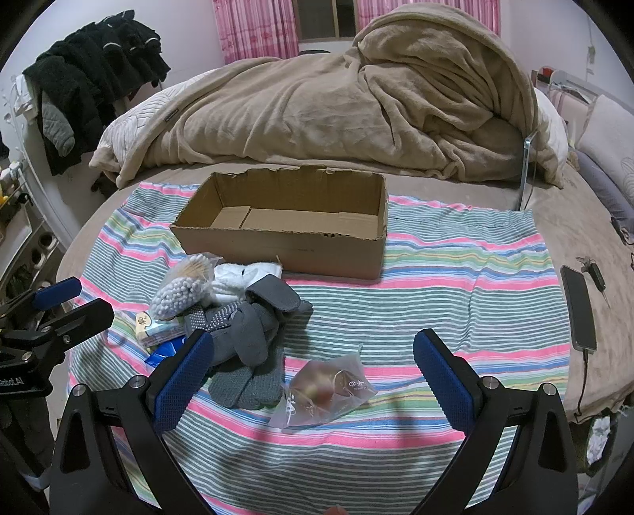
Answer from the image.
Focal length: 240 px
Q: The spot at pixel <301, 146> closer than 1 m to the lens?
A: yes
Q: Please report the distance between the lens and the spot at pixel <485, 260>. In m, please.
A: ~0.264 m
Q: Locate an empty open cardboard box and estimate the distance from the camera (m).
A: <293, 234>, 0.227 m
